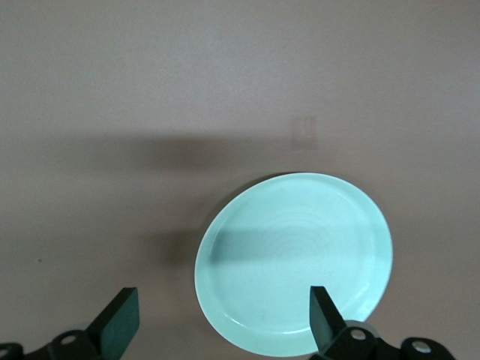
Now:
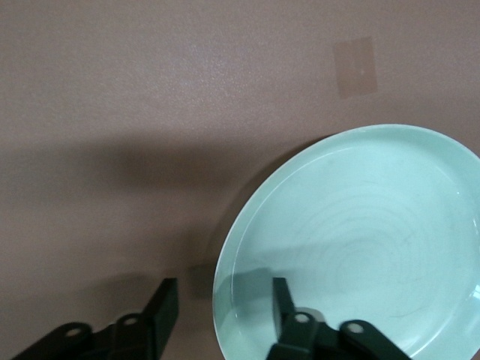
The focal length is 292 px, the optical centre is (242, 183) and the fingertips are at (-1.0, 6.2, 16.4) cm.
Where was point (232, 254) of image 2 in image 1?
[215, 229]
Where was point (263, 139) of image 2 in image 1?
[240, 169]
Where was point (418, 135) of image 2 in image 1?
[338, 182]
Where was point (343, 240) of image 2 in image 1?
[285, 238]
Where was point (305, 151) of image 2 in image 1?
[264, 182]
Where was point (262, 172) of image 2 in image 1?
[237, 189]
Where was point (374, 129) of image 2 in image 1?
[311, 174]
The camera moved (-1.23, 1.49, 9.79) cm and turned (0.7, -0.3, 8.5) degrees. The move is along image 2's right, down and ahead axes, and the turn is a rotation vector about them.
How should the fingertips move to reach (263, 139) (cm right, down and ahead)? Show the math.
In image 1: (240, 169)
Lens distortion: small
Without the rotation = (240, 169) rotated by (-0.7, 0.3, -8.5) degrees = (240, 173)
Disparity in y = 173 - 139 = 34 px
Pixels from centre = 173 - 183 = -10 px
Depth = (focal length * move down - pixels from centre * move ahead) / disparity = (292 * 1.49 - (-10) * 9.79) / 34 = (435.08 - (-97.9)) / 34 = 532.98 / 34 = 15.7 cm
Right of the camera = (x - centre x) * depth / focal length = (263 - 242) * 15.7 / 292 = 1.1 cm
Down from the camera = (y - centre y) * depth / focal length = (139 - 183) * 15.7 / 292 = -2.4 cm
Offset = (right, down, depth) - fingertips = (1.1, -2.4, 15.7) - (-1.0, 6.2, 16.4) = (2.1, -8.6, -0.7) cm
Between the fingers? no
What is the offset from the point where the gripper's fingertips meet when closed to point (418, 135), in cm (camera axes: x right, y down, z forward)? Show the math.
In image 1: (338, 182)
Lens distortion: small
Without the rotation = (338, 182) rotated by (-0.7, 0.3, -8.5) degrees = (339, 171)
Disparity in x = 339 - 418 = -79 px
Pixels from centre = 339 - 242 = 97 px
Depth = (focal length * move right - pixels from centre * move ahead) / disparity = (292 * (-1.23) - 97 * 9.79) / (-79) = (-359.16 - 949.63) / (-79) = -1308.79 / (-79) = 16.6 cm
Right of the camera = (x - centre x) * depth / focal length = (418 - 242) * 16.6 / 292 = 10.0 cm
Down from the camera = (y - centre y) * depth / focal length = (135 - 183) * 16.6 / 292 = -2.7 cm
Offset = (right, down, depth) - fingertips = (10.0, -2.7, 16.6) - (-1.0, 6.2, 16.4) = (11.0, -8.9, 0.2) cm
Between the fingers? no
